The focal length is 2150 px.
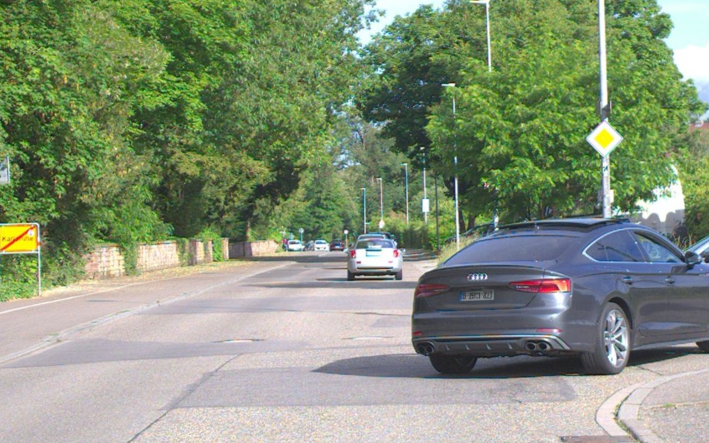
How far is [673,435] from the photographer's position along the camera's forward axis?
15176 millimetres

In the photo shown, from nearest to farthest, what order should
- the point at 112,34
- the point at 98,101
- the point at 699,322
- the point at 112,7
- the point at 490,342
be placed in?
the point at 490,342, the point at 699,322, the point at 98,101, the point at 112,34, the point at 112,7

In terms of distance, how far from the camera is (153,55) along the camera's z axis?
187 ft

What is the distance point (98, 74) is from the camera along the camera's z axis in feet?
174

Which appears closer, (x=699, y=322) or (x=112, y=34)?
(x=699, y=322)

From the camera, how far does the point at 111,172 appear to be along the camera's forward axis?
54.9 metres

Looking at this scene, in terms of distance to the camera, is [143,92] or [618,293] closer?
[618,293]

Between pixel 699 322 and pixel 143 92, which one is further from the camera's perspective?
pixel 143 92

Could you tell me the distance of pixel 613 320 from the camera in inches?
748

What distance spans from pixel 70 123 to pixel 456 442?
38647 millimetres

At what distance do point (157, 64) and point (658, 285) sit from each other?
154 ft

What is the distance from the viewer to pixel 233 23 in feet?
231

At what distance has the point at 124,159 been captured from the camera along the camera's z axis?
56.2 metres

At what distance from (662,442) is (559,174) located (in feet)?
121

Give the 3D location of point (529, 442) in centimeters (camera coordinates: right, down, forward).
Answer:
(121, 153, 1494)

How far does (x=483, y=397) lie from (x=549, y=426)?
73.8 inches

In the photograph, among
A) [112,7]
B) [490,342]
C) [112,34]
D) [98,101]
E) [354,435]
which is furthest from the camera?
[112,7]

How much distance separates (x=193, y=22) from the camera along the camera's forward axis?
6738 cm

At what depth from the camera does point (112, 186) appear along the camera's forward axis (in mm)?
57257

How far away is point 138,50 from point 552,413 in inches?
1627

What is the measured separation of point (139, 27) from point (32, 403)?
126 ft

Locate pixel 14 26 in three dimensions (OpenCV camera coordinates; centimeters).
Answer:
(-814, -465, 5175)

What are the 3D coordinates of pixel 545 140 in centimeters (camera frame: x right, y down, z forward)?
(457, -192, 5158)
